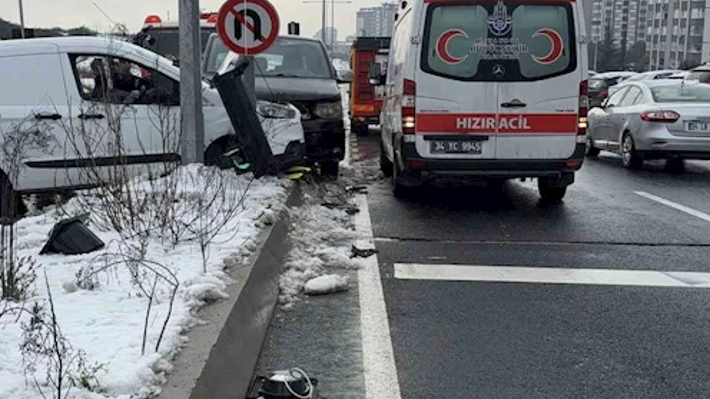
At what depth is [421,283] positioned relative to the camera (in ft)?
22.5

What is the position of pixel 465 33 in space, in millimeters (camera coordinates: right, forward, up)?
(1221, 10214, 1832)

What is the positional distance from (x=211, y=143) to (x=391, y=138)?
2.70 metres

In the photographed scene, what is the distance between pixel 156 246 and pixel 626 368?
10.0 ft

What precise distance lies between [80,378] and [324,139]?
8980 mm

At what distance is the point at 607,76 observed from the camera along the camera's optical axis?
36125 mm

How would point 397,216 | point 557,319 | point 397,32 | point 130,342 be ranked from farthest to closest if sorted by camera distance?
point 397,32 > point 397,216 > point 557,319 > point 130,342

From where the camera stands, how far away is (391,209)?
10449 millimetres

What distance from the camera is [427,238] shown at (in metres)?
8.75

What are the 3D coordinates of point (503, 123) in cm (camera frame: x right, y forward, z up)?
(162, 1017, 83)

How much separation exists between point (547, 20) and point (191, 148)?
4.18 metres

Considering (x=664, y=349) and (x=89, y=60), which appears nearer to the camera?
(x=664, y=349)

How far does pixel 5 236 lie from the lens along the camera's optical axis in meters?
5.83

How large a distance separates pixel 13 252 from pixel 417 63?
580cm

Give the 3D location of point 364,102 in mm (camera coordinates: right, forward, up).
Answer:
(231, 23474, 2483)

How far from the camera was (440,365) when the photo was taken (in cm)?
498

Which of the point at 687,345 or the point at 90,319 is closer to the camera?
the point at 90,319

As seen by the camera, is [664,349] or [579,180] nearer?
[664,349]

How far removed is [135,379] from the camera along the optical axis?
352cm

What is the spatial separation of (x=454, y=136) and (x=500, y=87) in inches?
28.7

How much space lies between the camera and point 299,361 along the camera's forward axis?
5.00 m

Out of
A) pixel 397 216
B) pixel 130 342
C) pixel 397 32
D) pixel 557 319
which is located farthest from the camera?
pixel 397 32

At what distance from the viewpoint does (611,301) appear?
638 centimetres
